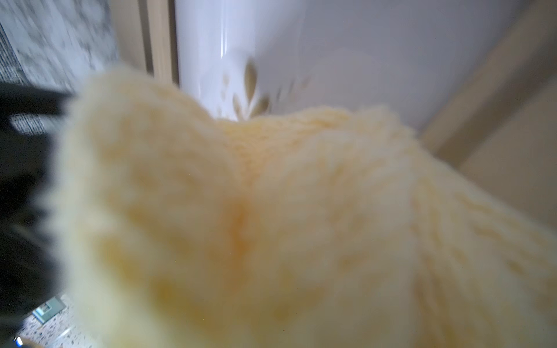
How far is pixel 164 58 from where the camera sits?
100 mm

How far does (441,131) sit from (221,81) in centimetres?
8.2

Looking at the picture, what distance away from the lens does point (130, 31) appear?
4.28 inches

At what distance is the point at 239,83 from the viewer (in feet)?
0.272

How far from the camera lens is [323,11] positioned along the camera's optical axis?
0.055 metres

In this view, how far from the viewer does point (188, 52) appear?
91 mm

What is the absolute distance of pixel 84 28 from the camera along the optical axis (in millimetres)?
139

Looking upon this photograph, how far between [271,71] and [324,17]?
0.024 metres

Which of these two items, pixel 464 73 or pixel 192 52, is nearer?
pixel 464 73

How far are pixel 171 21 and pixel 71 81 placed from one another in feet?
0.605

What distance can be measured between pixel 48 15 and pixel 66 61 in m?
0.032

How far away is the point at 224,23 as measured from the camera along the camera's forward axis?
74 millimetres

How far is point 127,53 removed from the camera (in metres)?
0.120

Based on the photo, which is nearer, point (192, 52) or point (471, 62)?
point (471, 62)

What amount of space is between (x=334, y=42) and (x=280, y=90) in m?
0.025

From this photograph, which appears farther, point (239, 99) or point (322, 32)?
point (239, 99)

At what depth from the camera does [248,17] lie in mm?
68

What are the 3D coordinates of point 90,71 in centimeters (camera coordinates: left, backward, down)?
(14.9, -16.0, -7.6)

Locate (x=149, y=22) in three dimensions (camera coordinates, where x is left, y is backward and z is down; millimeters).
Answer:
(60, -96, -68)

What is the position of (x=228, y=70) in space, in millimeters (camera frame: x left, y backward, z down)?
(18, -83, -40)
